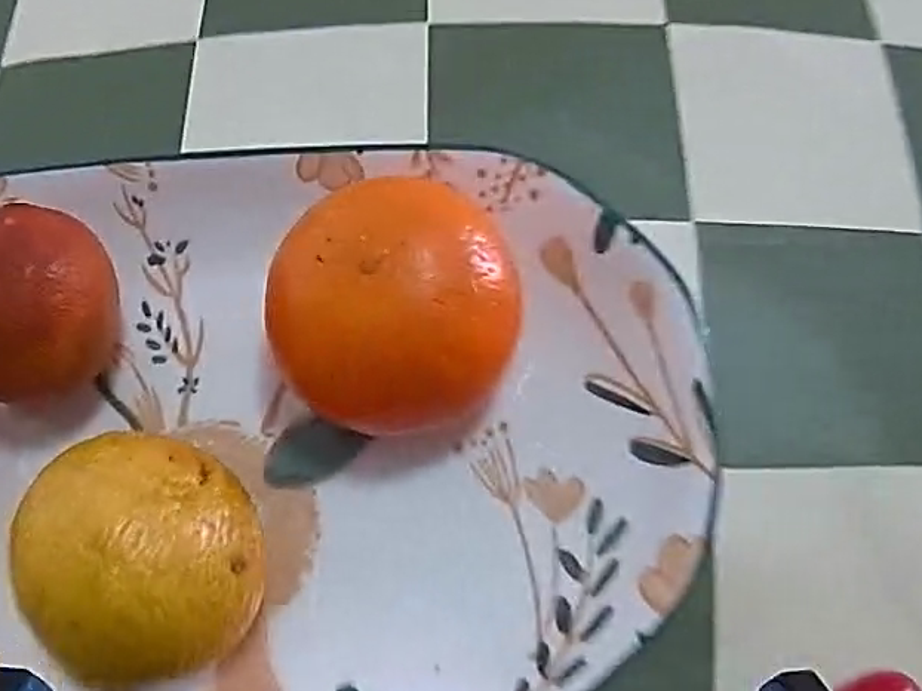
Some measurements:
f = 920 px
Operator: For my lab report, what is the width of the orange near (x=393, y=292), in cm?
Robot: 6.1 centimeters
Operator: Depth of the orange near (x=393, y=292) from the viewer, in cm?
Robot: 20.6 centimeters
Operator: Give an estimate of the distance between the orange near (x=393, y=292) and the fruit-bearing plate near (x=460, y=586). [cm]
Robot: 8.0 centimeters
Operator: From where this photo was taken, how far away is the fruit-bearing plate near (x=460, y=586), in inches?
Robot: 9.3 inches
